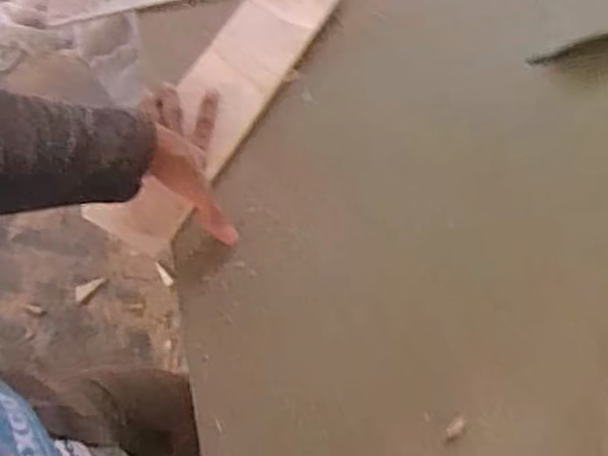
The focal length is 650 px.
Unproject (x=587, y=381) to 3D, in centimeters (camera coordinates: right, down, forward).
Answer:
(26.3, 14.0, 59.2)

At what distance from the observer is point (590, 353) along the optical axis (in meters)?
0.602

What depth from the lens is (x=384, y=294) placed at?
2.153ft

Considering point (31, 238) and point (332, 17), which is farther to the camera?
point (31, 238)

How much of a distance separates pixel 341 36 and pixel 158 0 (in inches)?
8.96

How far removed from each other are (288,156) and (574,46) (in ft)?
1.184

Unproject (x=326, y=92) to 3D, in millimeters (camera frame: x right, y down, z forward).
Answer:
(28, -159, 735)

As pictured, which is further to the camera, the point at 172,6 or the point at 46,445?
the point at 172,6

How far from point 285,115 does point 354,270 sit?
19.2cm

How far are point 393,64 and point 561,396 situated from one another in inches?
15.74

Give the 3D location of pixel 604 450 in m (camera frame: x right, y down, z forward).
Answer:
(0.262, 0.191, 0.561)

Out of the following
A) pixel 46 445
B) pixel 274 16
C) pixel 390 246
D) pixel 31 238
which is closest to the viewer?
pixel 46 445

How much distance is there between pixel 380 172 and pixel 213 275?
0.206m

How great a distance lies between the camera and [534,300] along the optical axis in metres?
0.634

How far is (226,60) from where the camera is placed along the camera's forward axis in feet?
2.379

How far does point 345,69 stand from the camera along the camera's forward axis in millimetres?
747

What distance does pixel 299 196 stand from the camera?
0.688m

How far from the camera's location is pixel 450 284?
652 millimetres

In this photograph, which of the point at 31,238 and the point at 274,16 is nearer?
the point at 274,16

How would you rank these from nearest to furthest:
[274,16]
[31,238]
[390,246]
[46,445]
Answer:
[46,445]
[390,246]
[274,16]
[31,238]

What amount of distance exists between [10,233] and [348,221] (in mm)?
1076

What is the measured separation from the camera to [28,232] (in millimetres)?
1497

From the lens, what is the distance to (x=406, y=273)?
661 millimetres
